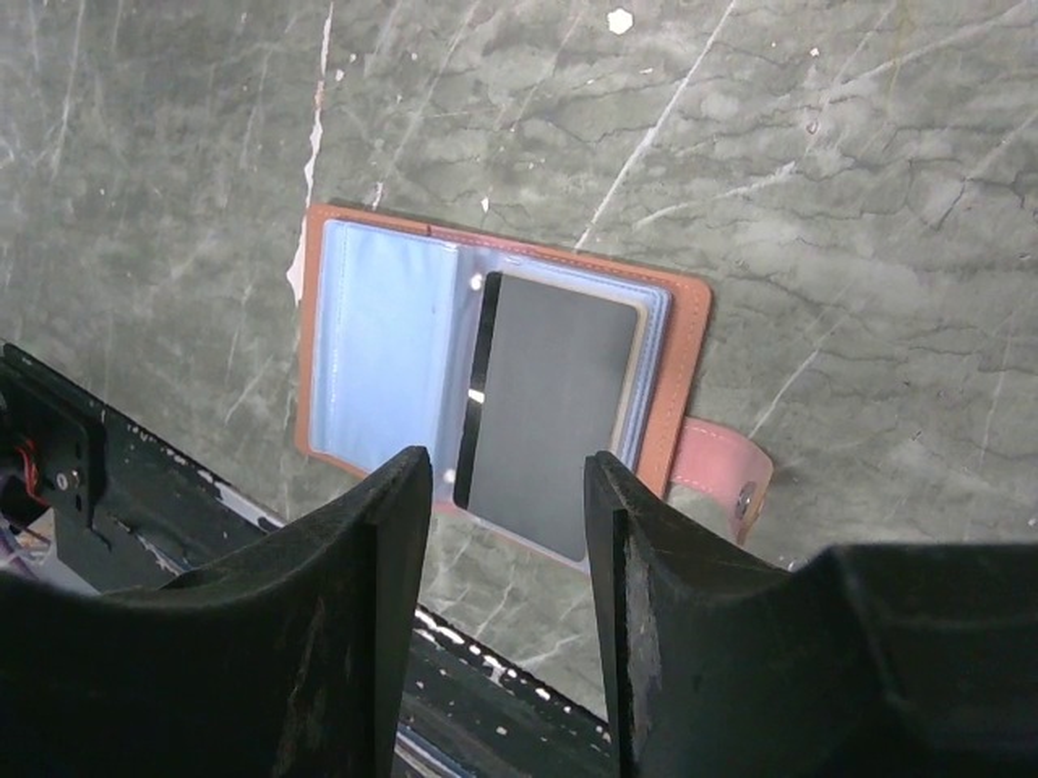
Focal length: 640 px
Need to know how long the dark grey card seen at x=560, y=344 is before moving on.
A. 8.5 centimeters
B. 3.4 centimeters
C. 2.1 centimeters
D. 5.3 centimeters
A
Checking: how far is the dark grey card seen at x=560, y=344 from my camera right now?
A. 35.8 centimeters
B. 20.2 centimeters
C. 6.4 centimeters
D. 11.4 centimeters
B
